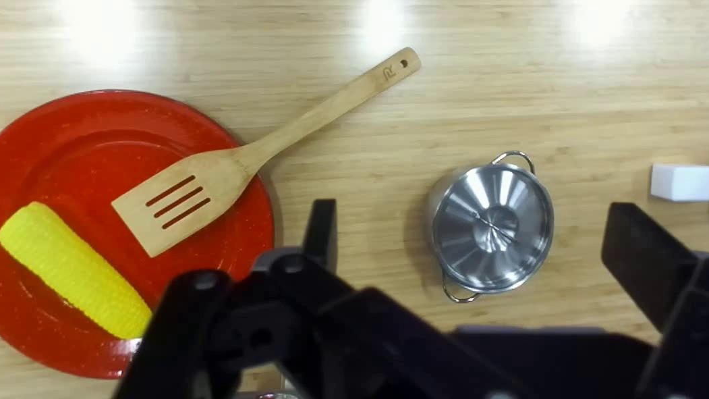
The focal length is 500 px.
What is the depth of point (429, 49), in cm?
48.1
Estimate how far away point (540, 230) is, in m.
0.467
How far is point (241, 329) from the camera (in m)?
0.111
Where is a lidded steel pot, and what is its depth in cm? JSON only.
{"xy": [494, 231], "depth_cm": 45.4}
